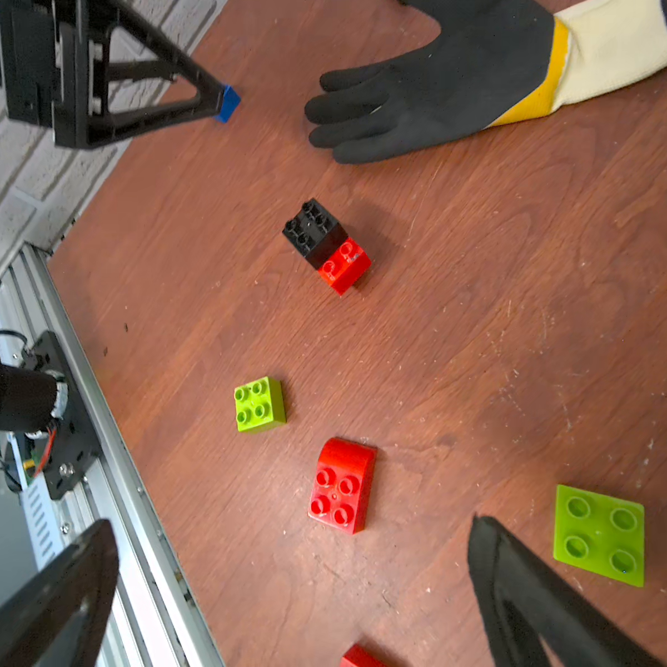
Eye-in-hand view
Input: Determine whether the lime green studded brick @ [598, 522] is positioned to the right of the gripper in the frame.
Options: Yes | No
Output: Yes
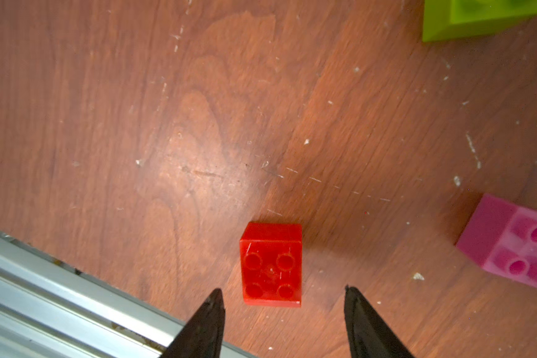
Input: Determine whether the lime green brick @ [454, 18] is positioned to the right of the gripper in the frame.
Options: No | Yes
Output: Yes
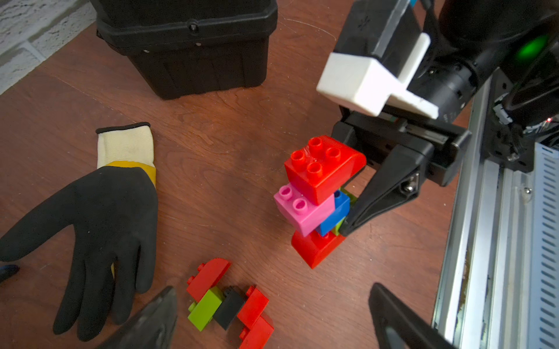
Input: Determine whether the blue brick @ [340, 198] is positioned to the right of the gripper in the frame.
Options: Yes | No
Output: Yes
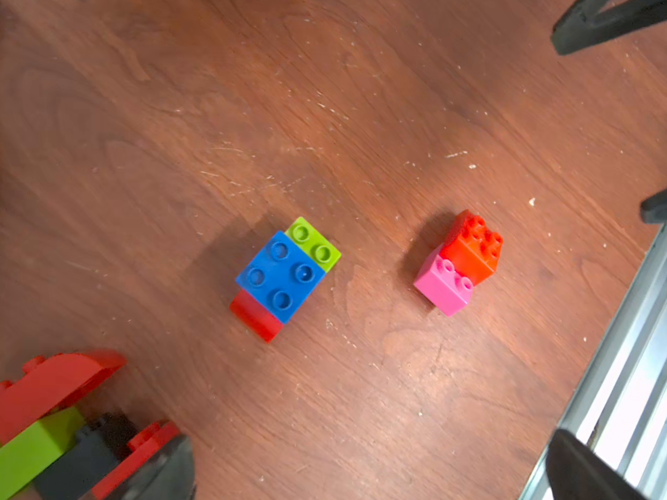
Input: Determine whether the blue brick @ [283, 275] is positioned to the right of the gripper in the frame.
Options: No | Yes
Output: No
